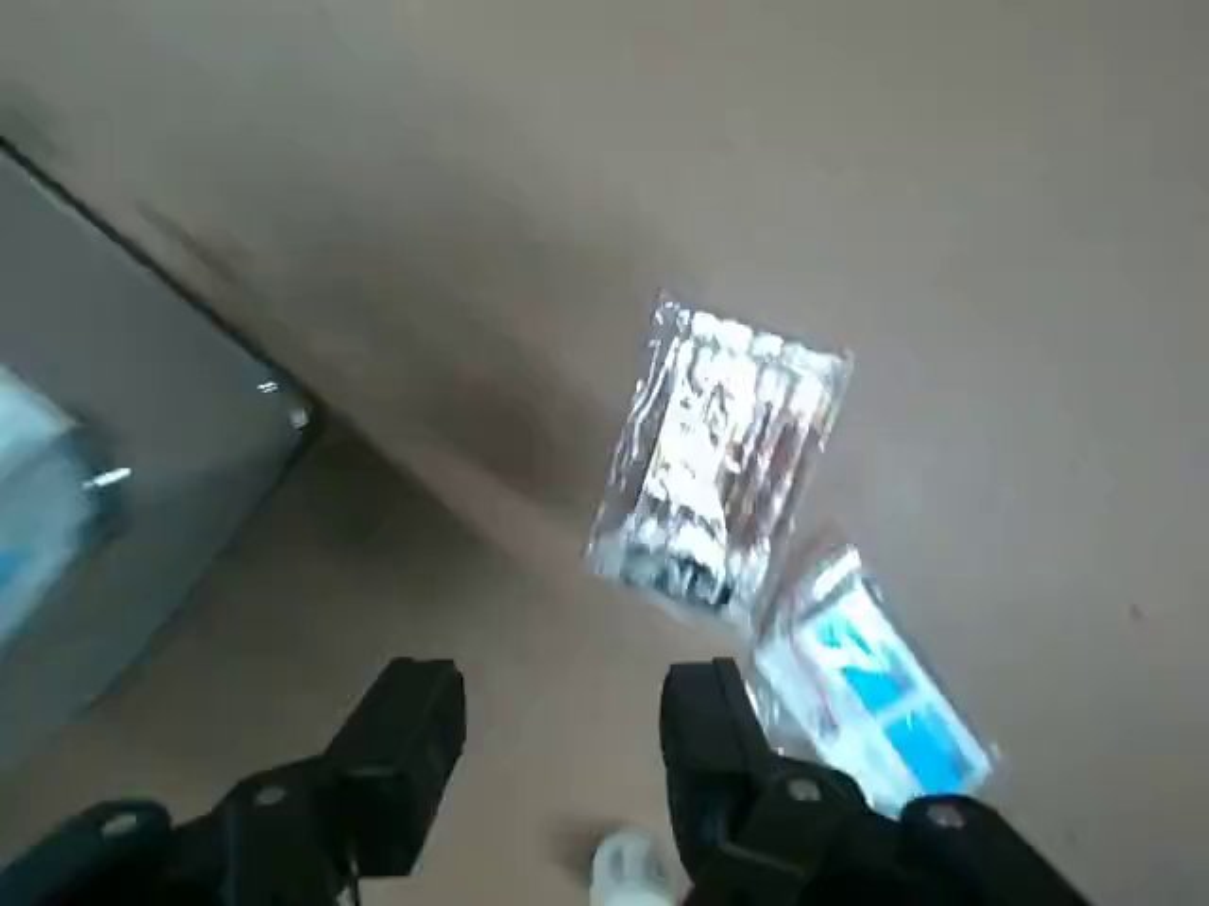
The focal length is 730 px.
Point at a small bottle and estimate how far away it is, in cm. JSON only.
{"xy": [630, 861], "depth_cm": 29.5}
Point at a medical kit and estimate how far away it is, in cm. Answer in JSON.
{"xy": [27, 514], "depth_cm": 15.5}
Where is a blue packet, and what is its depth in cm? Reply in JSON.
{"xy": [869, 689], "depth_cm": 28.7}
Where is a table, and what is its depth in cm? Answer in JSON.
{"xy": [981, 227], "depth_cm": 25.5}
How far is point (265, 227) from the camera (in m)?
0.255
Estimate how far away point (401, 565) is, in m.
0.279
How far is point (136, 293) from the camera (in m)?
0.231
